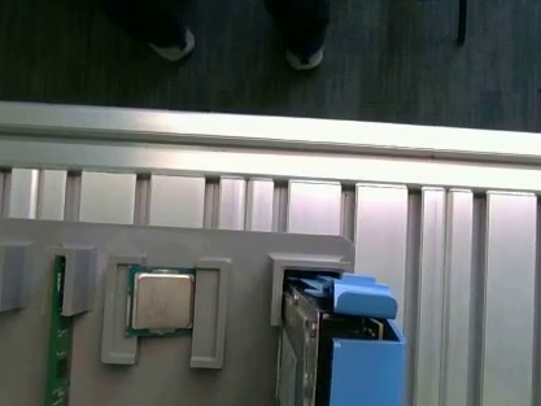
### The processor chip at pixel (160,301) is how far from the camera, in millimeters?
273

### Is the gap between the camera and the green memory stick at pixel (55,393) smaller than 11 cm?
no

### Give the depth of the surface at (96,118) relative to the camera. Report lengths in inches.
11.7

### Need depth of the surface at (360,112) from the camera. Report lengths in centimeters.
110.2

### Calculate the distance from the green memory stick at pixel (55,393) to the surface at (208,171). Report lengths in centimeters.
14.2

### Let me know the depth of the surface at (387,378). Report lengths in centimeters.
13.6

